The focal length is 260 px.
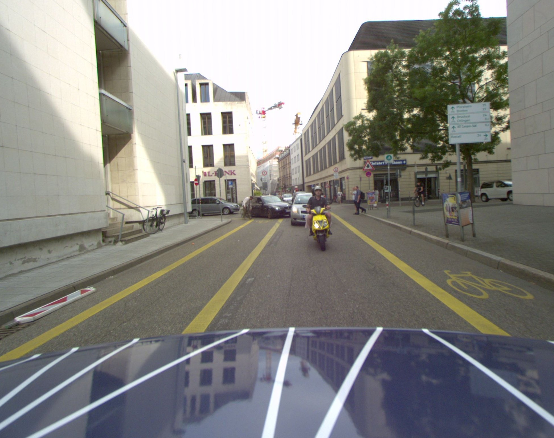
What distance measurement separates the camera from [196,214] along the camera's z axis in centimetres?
2257

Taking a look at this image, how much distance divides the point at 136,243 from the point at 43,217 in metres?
3.23

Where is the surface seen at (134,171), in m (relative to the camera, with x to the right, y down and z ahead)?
(-5.56, -1.90, 10.40)

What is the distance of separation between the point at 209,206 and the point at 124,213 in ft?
39.0

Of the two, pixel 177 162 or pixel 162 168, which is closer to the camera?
pixel 162 168

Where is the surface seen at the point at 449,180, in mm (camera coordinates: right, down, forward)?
(20632, -4634, 29416)

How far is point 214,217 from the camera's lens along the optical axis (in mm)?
22199

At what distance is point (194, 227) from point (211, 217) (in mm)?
8432

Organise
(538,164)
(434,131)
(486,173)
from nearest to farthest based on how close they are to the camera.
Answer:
1. (538,164)
2. (434,131)
3. (486,173)

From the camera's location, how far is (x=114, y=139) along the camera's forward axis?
10.3m

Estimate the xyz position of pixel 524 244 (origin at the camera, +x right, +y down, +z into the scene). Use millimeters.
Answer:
(5908, 615, 5904)

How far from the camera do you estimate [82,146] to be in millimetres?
7655

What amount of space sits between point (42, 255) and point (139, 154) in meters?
5.33

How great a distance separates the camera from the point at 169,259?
793 centimetres

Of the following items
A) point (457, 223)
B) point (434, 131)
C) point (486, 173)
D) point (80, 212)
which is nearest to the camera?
point (457, 223)

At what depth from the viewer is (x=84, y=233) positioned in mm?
7745

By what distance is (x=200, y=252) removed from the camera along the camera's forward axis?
333 inches

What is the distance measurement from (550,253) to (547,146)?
360 inches

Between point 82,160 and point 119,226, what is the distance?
3089mm

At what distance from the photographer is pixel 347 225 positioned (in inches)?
480

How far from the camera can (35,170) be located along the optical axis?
20.6 feet

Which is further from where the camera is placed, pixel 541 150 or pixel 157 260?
pixel 541 150

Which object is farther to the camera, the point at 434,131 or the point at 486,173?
the point at 486,173
